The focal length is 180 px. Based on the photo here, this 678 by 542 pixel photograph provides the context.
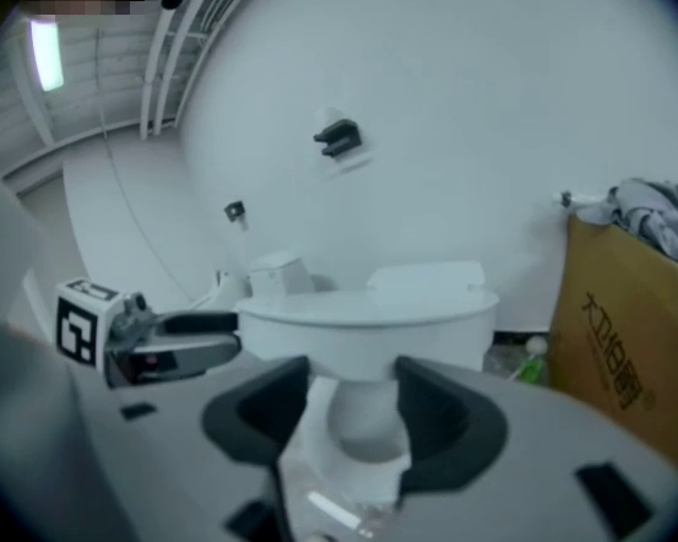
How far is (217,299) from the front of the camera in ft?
4.947

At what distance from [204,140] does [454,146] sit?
2.137 metres

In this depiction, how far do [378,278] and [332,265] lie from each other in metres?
0.457

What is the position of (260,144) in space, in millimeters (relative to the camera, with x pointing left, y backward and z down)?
(507, -992, -805)

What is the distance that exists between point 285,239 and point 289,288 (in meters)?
0.470

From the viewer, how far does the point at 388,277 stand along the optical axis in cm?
67.9

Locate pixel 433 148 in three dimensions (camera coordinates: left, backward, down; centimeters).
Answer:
(-33.5, -54.1, -43.8)

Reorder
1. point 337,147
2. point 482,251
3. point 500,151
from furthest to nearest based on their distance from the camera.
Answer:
1. point 337,147
2. point 482,251
3. point 500,151

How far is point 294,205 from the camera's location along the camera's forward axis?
3.488ft

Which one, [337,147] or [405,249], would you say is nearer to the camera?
[337,147]

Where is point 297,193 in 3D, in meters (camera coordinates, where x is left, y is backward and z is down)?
(0.243, -1.005, -0.448)

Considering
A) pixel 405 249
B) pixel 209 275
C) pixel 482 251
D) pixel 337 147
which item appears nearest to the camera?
pixel 482 251

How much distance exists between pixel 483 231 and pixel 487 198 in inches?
4.88

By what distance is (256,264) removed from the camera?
3.455 feet

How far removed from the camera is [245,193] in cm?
130.4

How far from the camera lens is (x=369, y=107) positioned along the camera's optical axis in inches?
22.91

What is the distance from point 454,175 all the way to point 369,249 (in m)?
0.500

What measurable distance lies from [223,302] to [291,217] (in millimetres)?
1064

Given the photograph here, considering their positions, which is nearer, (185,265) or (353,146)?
(353,146)

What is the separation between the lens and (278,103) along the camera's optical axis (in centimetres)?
78.0

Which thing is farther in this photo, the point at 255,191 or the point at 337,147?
the point at 255,191

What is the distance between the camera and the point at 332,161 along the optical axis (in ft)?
2.597

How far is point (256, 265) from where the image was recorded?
41.44 inches
